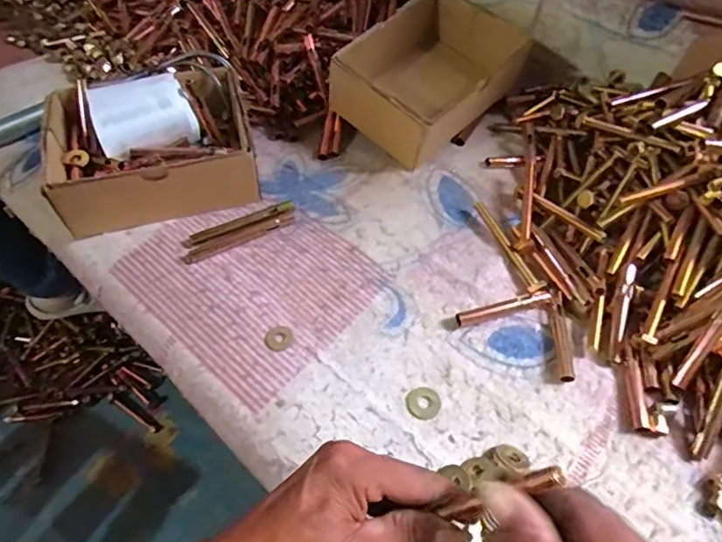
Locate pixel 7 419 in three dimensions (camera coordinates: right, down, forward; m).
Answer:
(-0.594, 0.248, 0.889)

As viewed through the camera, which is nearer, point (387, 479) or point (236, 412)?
point (387, 479)

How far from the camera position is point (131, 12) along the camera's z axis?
690 millimetres

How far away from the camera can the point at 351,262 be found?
496 mm

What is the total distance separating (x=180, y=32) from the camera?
0.628 meters

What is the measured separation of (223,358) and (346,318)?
108 mm

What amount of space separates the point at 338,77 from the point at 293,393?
33.0 cm

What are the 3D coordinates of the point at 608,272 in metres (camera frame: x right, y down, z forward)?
(0.217, 0.001, 0.477)

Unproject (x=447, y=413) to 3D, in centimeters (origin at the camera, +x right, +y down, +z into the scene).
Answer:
(6.6, 10.7, 41.6)

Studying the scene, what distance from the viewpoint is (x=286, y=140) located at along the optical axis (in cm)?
61.4

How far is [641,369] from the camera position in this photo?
0.437 metres

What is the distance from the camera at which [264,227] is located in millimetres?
506

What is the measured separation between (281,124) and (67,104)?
225 mm

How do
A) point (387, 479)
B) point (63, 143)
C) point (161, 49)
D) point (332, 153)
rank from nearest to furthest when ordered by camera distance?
point (387, 479) < point (63, 143) < point (332, 153) < point (161, 49)

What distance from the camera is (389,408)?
1.364 feet

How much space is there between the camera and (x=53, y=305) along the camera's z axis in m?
0.899

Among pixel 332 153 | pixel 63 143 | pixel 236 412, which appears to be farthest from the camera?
pixel 332 153

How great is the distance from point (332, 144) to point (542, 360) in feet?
1.020

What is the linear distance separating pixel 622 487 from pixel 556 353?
10.4 cm

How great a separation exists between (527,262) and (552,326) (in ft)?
0.223

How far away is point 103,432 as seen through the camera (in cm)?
89.2

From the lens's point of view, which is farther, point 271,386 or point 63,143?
point 63,143

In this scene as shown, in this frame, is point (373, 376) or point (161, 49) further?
point (161, 49)
